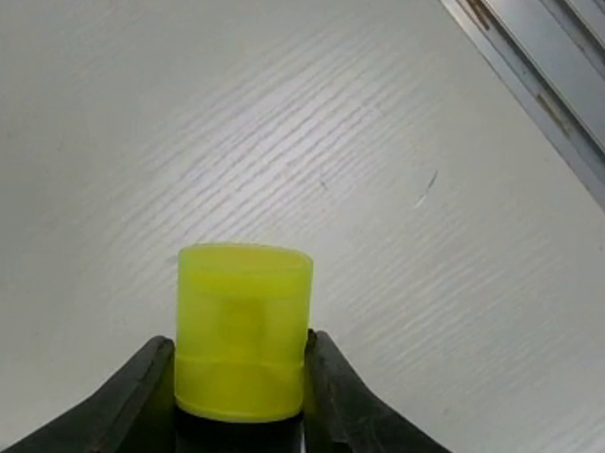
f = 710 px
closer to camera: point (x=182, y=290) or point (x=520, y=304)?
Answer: point (x=182, y=290)
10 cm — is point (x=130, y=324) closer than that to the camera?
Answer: no
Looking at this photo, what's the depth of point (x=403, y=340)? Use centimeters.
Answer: 29.8 cm
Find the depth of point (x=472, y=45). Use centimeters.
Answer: 31.0 cm
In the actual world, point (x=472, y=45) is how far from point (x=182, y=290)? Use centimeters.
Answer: 22.0 cm
